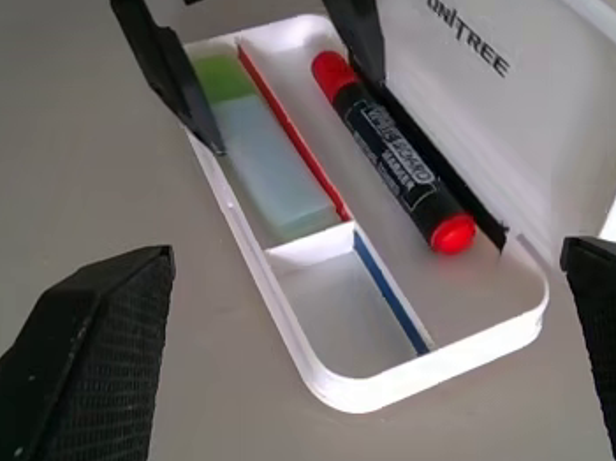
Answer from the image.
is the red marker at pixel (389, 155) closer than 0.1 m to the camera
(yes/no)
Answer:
no
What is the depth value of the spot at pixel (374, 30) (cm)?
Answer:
about 28.0 cm
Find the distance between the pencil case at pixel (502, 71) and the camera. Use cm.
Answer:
about 23.6 cm
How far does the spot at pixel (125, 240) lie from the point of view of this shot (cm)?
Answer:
about 25.7 cm
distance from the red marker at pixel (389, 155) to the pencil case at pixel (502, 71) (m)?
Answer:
about 0.057 m
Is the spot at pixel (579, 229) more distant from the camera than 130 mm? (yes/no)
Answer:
yes
